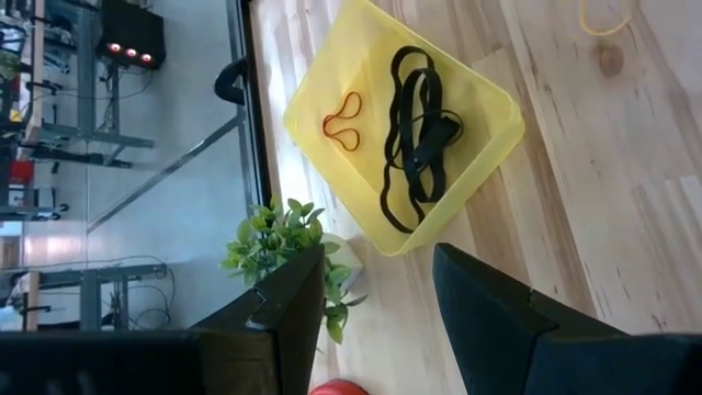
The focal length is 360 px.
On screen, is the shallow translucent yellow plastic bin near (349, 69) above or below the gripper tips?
above
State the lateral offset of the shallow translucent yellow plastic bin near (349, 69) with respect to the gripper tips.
left: 1.7 centimeters
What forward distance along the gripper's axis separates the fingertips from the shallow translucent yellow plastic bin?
around 40.6 centimeters
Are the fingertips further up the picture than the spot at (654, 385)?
yes
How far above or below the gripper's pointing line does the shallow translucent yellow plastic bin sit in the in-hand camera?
up: 5.8 centimeters
